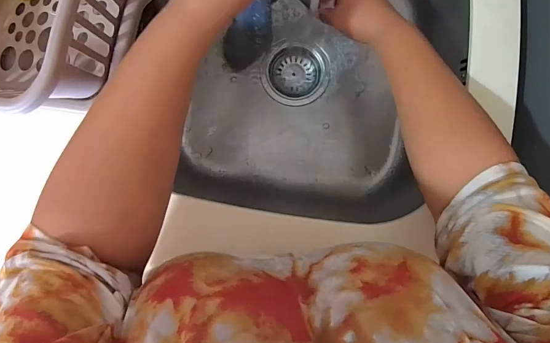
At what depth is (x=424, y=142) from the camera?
339 mm

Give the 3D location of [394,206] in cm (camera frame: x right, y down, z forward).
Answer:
(16.5, 4.9, 50.8)

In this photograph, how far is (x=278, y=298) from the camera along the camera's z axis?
0.714 ft

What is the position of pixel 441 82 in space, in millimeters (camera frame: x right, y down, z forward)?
(164, -90, 343)

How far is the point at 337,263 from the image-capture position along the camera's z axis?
253mm

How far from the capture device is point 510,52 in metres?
0.369

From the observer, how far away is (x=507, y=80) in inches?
14.57

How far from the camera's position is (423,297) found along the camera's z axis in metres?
0.205

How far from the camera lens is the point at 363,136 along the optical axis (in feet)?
1.941

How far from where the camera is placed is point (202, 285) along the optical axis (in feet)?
0.688

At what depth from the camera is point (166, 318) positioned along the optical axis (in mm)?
186

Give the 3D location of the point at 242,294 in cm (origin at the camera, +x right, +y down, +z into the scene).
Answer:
(-1.9, 7.0, 20.7)
